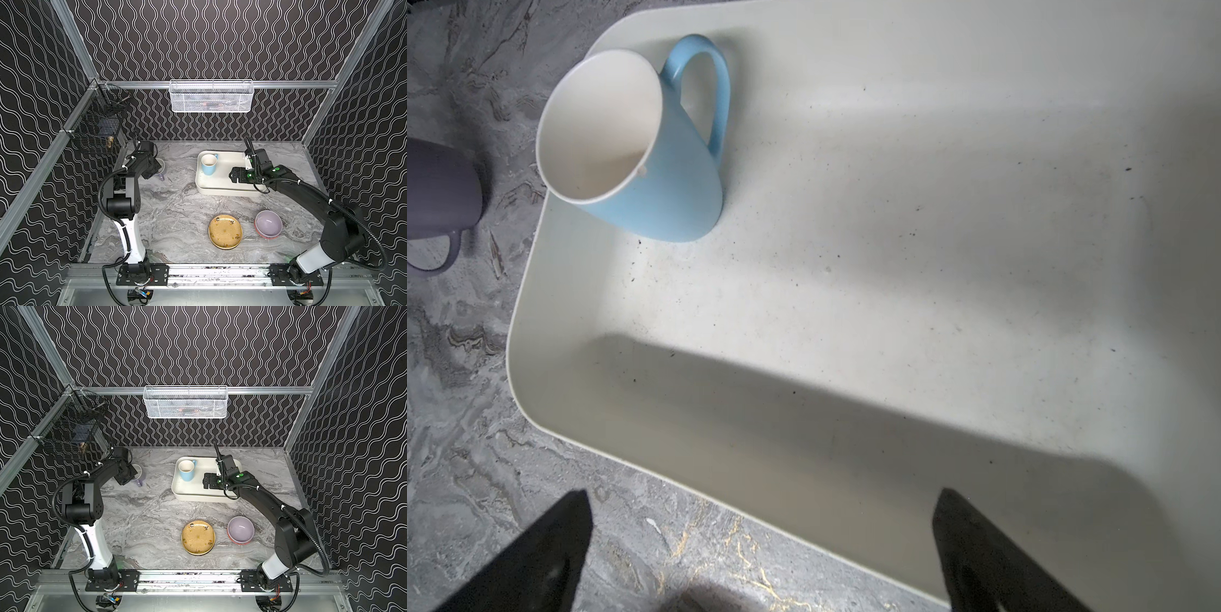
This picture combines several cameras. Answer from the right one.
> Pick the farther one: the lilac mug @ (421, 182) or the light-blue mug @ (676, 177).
lilac mug
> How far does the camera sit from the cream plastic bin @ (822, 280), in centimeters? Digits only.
25.2
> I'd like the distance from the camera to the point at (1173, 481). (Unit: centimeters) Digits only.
20.1
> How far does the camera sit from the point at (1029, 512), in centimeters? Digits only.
21.3
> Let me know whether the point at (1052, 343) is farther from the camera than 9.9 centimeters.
Yes.
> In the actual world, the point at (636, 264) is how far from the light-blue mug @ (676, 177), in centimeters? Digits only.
11.8
